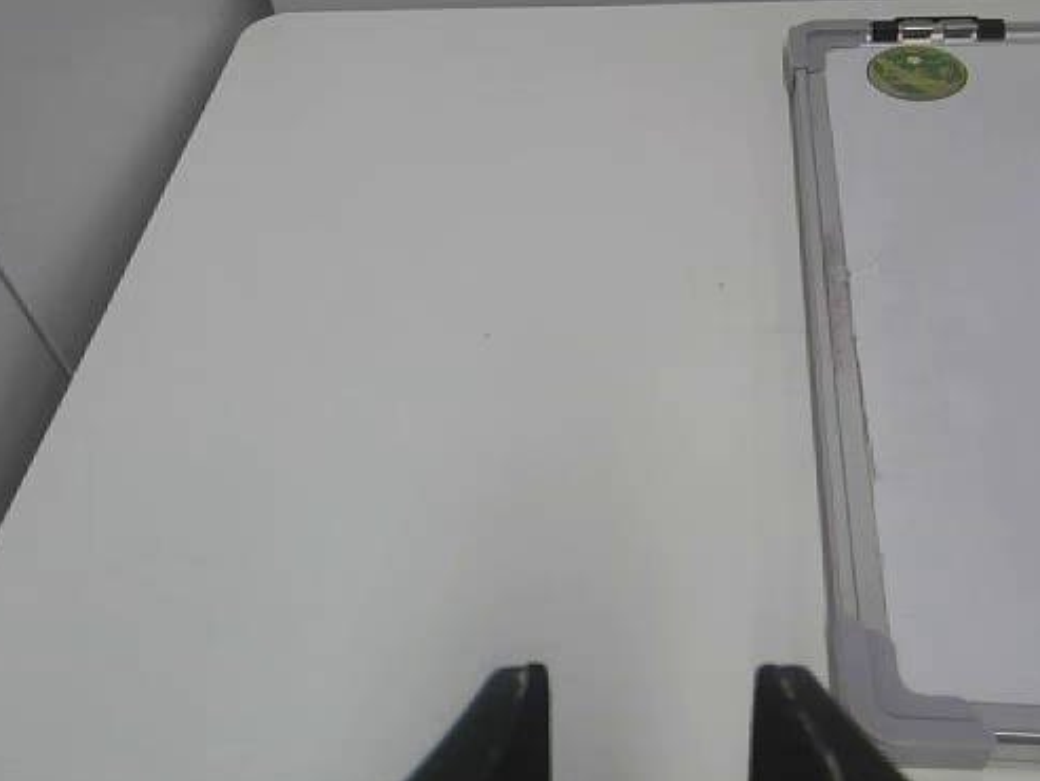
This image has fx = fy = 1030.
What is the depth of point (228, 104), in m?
0.630
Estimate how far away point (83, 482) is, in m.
0.446
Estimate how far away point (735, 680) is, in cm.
37.7
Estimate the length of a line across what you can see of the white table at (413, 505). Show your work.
True size ≈ 33.4 cm
Endpoints: (15, 505), (815, 505)
Size in pixels = 815 − 15 = 800 px
